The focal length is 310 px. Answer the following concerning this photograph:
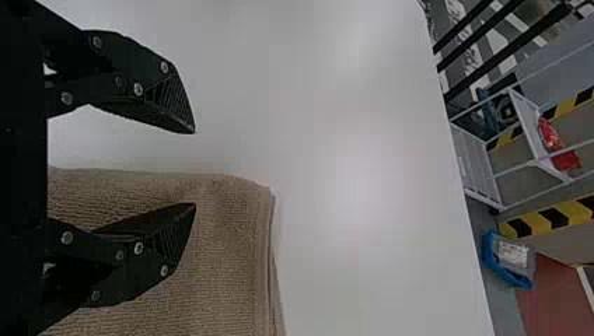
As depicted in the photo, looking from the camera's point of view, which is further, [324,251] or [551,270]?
[551,270]

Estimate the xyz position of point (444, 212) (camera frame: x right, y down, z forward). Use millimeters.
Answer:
(186, 59, 393)

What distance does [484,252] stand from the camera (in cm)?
173.2

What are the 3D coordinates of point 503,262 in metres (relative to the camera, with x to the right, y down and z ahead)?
(1.119, 0.531, 1.670)

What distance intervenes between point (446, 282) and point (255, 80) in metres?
0.311

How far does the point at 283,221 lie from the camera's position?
10.83 inches

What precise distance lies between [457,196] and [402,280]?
17.7cm

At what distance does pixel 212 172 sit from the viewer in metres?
0.266

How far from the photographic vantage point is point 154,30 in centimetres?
31.0

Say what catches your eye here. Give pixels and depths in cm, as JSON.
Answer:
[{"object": "soft brown towel", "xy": [231, 279], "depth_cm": 21.8}]

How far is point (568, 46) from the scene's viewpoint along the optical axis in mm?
1954

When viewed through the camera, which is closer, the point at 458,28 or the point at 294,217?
the point at 294,217

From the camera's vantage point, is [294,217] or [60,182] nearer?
[60,182]

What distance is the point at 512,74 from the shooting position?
2250 millimetres

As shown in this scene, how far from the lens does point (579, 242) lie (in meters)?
1.843

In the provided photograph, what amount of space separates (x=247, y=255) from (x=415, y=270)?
19.2 cm

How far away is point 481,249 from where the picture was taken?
1755 millimetres

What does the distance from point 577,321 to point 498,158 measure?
1.106 m
